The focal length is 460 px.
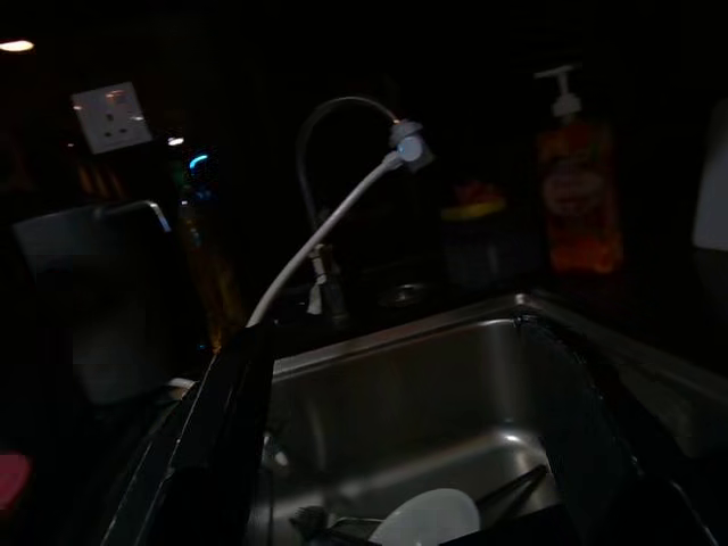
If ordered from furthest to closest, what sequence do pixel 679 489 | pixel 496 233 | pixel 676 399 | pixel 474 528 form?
pixel 496 233 > pixel 474 528 > pixel 676 399 > pixel 679 489

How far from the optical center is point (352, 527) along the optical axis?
59.1cm

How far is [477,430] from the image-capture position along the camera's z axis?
66.0 centimetres

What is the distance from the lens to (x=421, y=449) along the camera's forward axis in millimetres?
654

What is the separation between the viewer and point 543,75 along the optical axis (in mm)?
594

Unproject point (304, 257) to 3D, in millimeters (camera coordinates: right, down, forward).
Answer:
(-70, -7, 552)

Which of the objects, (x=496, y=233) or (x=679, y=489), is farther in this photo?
(x=496, y=233)

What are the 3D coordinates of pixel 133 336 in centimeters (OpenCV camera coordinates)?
(-28.7, 9.2, 57.4)

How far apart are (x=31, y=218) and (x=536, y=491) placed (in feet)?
2.308

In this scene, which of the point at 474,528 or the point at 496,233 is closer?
the point at 474,528

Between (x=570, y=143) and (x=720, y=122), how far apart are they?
0.201m

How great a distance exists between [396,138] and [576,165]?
241 millimetres

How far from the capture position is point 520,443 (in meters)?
0.637

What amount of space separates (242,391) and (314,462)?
0.612 meters

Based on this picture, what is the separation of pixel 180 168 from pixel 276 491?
45.6 centimetres

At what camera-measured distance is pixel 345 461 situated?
2.102 feet

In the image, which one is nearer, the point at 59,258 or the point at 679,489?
the point at 679,489

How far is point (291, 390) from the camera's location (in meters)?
0.615

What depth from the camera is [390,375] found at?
631mm

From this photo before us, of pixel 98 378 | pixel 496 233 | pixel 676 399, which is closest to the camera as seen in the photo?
pixel 676 399

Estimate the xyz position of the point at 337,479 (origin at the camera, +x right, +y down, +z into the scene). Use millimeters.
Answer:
(-36, 304, 642)

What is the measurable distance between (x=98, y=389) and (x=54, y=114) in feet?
1.263

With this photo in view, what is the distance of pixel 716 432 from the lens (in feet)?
1.147
